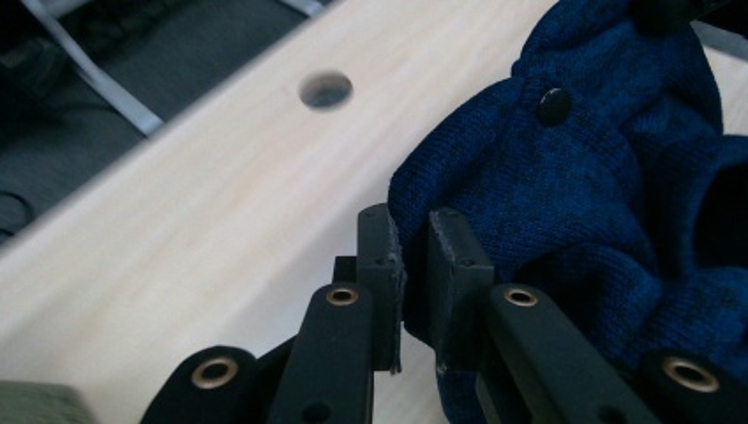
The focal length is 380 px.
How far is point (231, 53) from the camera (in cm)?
142.2
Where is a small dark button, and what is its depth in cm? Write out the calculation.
Pixel: (554, 105)
Opposite edges: (545, 125), (563, 88)
Span in pixels = sqrt((563 - 545)**2 + (125 - 88)**2) = 41 px
True span ~ 1.3 cm
Depth = focal length * true span / span in pixels = 380 * 1.3 / 41 = 12.0 cm
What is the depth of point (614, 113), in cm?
14.2
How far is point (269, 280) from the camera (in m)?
0.273
